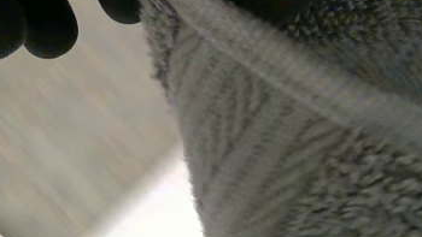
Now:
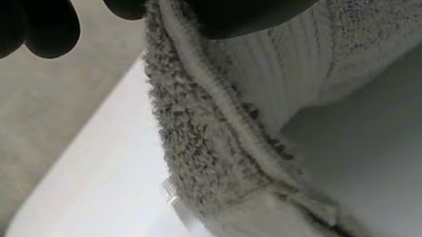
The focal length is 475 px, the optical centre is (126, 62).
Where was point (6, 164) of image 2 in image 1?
[63, 201]
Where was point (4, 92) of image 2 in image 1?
[70, 129]
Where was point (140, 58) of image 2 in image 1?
hidden
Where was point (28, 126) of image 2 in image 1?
[89, 167]
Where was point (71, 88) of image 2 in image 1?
[138, 134]
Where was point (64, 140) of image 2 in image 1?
[124, 185]
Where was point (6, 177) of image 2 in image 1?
[62, 214]
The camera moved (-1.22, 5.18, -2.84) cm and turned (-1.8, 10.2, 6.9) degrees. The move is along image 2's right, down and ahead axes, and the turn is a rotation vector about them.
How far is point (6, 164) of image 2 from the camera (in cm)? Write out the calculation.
Same point in image 1: (63, 201)
Lens distortion: small
With the camera's turn undone = (63, 201) rotated by (1.8, -10.2, -6.9) degrees = (-8, 202)
Parallax in y = 202 - 164 = 38 px
Pixels from centre = 202 - 62 = 140 px
Depth = (focal length * move down - pixels from centre * move ahead) / parallax = (475 * 5.18 - 140 * (-2.84)) / 38 = (2460.5 - (-397.6)) / 38 = 2858.1 / 38 = 75.2 cm
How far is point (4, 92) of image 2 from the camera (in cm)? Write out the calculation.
Same point in image 1: (70, 129)
Lens distortion: small
With the camera's turn undone = (70, 129) rotated by (1.8, -10.2, -6.9) degrees = (-10, 128)
Parallax in y = 128 - 92 = 36 px
Pixels from centre = 128 - 62 = 66 px
Depth = (focal length * move down - pixels from centre * move ahead) / parallax = (475 * 5.18 - 66 * (-2.84)) / 36 = (2460.5 - (-187.44)) / 36 = 2647.94 / 36 = 73.6 cm
